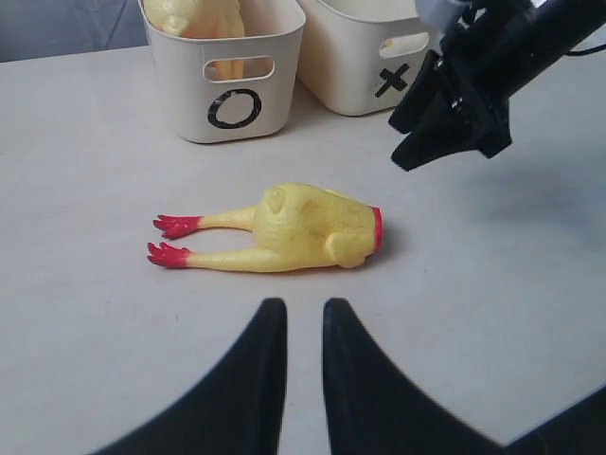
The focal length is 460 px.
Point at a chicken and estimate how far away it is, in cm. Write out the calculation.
Position in the image: (306, 227)
Endpoints: (158, 227), (382, 227)
Size in pixels = 382 - 158 = 224 px
True size: about 22.8 cm
Depth = focal length * true size / size in pixels = 460 * 22.8 / 224 = 46.8 cm
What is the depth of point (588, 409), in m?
0.398
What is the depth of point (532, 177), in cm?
61.3
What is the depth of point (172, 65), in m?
0.505
